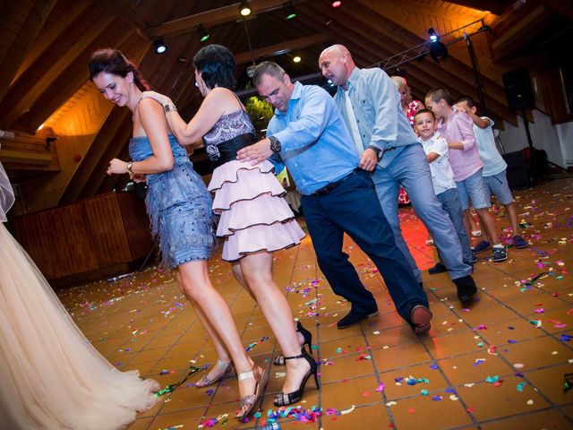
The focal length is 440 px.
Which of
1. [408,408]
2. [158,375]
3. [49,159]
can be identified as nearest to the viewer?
[408,408]

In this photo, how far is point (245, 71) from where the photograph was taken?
17.4 m

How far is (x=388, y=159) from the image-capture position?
265cm

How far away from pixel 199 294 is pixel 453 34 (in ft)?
28.6

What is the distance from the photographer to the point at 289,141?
2012 millimetres

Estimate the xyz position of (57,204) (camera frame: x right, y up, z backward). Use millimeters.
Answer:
(-4980, 224, -9672)

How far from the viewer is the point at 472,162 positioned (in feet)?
11.7

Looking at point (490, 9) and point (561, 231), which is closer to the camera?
point (561, 231)

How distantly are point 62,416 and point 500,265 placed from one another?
115 inches

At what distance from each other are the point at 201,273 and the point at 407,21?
8.45 meters

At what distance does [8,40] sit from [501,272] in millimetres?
6391

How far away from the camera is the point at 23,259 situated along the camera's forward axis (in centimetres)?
216

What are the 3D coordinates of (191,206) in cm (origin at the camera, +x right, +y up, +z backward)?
(-46, 4, -212)

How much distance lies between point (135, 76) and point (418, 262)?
114 inches

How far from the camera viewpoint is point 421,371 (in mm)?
1905

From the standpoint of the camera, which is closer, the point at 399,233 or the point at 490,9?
the point at 399,233

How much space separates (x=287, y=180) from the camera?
48.2ft

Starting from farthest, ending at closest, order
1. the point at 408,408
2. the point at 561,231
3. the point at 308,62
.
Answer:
1. the point at 308,62
2. the point at 561,231
3. the point at 408,408

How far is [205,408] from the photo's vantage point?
2.05 metres

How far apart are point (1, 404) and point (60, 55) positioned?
7148mm

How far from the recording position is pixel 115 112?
374 inches

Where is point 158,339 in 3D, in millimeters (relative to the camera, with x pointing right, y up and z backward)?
(-1004, -969, -3473)

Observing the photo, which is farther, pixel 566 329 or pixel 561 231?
pixel 561 231
